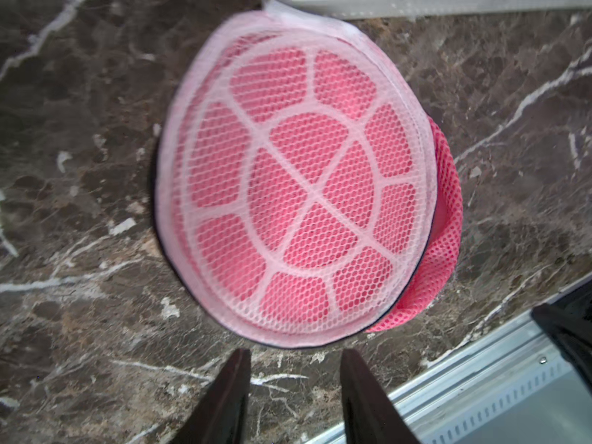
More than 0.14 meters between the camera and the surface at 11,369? yes
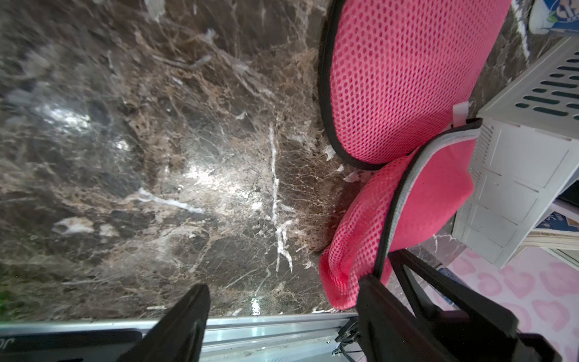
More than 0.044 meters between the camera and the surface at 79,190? yes
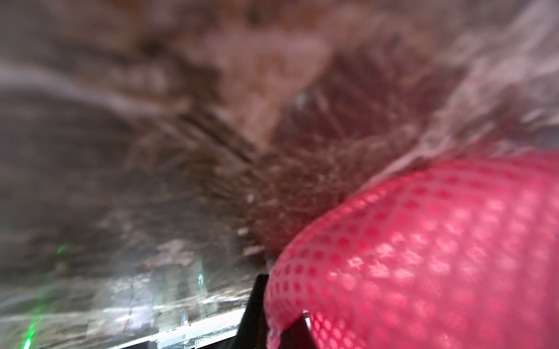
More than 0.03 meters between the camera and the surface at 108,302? yes
